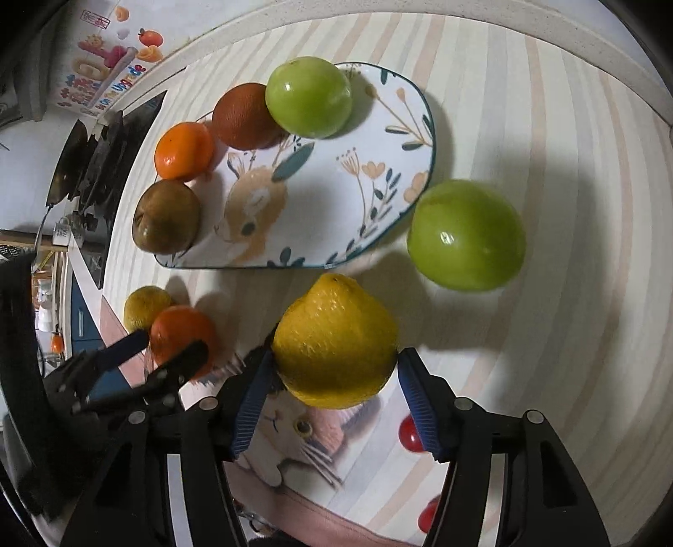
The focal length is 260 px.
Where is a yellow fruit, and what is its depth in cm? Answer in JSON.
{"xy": [335, 341], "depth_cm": 9.9}
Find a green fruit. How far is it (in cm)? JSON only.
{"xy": [466, 240], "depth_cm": 9.3}
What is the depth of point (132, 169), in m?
0.315
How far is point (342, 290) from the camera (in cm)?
10.5
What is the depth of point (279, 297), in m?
0.179
